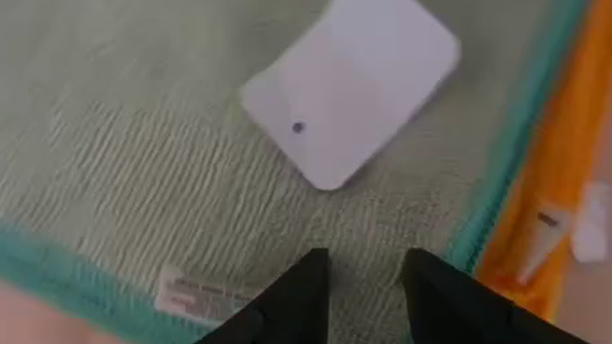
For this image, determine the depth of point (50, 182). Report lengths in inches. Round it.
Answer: I'd say 6in.
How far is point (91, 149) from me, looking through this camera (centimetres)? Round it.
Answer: 14cm.
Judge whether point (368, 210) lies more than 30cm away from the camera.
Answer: No.
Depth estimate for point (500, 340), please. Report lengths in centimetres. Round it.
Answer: Looks like 6cm.
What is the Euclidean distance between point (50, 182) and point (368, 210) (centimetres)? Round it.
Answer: Roughly 10cm.
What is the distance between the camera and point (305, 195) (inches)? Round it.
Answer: Depth: 5in.
